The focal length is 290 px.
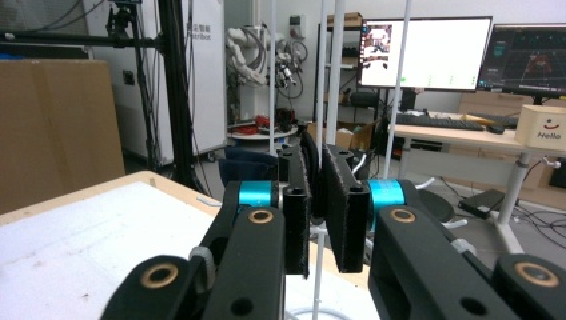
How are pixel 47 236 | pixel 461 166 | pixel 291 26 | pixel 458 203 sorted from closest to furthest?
pixel 47 236
pixel 461 166
pixel 458 203
pixel 291 26

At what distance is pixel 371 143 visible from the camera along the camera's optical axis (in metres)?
2.813

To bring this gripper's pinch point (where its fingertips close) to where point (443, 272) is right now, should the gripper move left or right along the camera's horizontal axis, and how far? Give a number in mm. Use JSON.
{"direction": "right", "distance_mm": 20}

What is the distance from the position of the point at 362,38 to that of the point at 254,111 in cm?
187.6

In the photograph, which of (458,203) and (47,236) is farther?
(458,203)

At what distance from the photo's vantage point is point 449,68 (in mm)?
1486

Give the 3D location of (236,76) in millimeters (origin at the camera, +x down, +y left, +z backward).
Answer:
(-864, 487, -3028)

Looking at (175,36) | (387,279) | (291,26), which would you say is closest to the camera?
(387,279)

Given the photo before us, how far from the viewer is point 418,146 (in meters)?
1.818

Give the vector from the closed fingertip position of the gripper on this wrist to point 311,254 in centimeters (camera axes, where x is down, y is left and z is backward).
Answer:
(15.7, -4.0, -38.8)

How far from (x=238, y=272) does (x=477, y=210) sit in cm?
222.2

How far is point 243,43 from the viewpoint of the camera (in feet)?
9.600

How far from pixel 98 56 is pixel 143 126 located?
0.658m

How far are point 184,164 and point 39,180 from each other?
89.1cm

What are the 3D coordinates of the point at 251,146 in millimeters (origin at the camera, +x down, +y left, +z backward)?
(-142, 341, -3105)

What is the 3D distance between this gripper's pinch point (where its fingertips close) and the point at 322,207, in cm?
1.4

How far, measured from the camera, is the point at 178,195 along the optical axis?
28.11 inches

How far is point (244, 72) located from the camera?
2.880 m

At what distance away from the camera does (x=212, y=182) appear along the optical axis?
2.273 metres

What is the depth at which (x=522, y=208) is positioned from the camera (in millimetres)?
1963

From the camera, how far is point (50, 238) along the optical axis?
20.31 inches

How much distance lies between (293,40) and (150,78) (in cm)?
229.6

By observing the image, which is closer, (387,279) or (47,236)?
(387,279)

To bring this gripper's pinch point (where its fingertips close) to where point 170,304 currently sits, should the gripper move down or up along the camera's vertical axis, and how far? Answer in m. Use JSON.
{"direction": "down", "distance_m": 0.017}

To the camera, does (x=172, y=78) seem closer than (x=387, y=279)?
No

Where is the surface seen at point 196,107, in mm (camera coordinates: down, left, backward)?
(-434, 723, -2419)

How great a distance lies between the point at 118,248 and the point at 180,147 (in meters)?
1.090
